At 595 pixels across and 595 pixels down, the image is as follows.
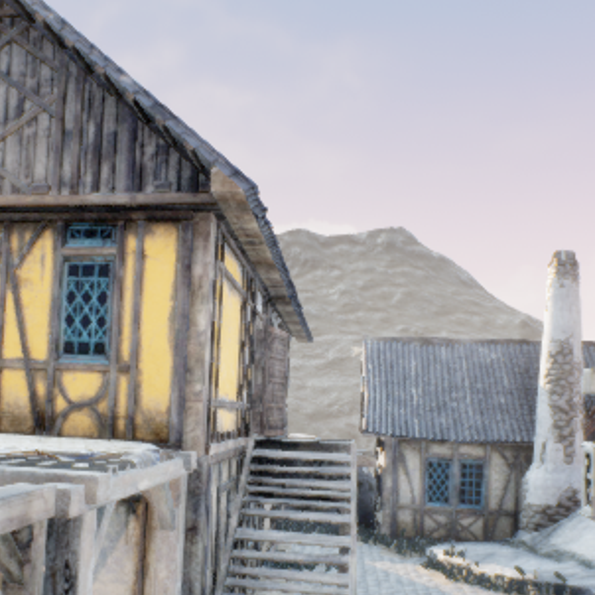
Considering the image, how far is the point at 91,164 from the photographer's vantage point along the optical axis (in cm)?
767

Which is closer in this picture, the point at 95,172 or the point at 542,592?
the point at 95,172

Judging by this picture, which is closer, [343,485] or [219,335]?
[219,335]

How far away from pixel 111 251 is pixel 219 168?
6.12ft

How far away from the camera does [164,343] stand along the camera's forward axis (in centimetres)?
746

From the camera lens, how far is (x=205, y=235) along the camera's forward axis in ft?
25.3

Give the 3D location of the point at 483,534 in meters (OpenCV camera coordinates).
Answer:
(5.08, 6.62, 17.31)

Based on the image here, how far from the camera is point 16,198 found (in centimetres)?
761

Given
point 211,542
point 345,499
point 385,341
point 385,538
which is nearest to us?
point 211,542

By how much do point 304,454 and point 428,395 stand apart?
9.25 metres

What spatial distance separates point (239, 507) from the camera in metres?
8.99

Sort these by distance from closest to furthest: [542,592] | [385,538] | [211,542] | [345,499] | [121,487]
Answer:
1. [121,487]
2. [211,542]
3. [345,499]
4. [542,592]
5. [385,538]

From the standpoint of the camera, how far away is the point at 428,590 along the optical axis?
1276 cm

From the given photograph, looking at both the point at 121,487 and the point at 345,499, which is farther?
the point at 345,499

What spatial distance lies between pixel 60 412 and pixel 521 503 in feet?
46.4

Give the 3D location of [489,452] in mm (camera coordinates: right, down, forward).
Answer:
(5247, 4371, 17695)

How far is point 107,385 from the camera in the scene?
7412 mm

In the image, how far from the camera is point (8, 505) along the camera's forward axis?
3.19m

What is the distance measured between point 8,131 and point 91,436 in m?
3.91

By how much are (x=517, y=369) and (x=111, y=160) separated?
1510 centimetres

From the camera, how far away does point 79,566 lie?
4.00 m

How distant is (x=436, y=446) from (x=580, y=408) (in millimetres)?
3729

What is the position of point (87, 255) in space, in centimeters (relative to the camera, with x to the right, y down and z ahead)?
(-262, -50, 770)
